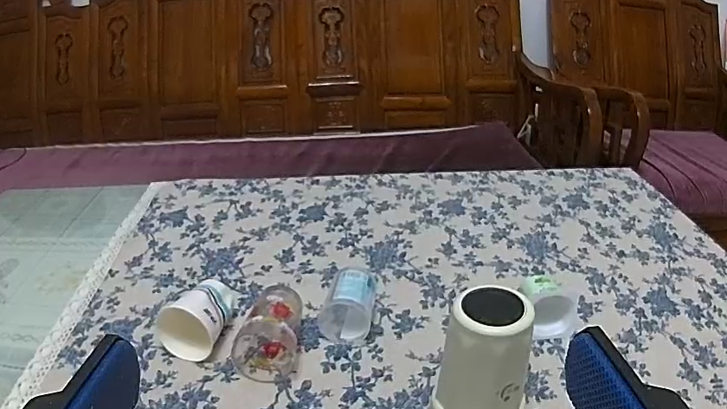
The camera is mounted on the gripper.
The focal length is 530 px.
<question>Viewing this image upside down (turned, not mirrored), which side of the cream cup near (485, 367) is the white paper cup near (195, 321) on, right or left?</question>
<answer>Right.</answer>
<question>Does nudging the cream cup near (485, 367) on its right side, as the camera sees it, move it closer or farther, relative to the white paper cup near (195, 321)?</question>
<answer>Closer.</answer>
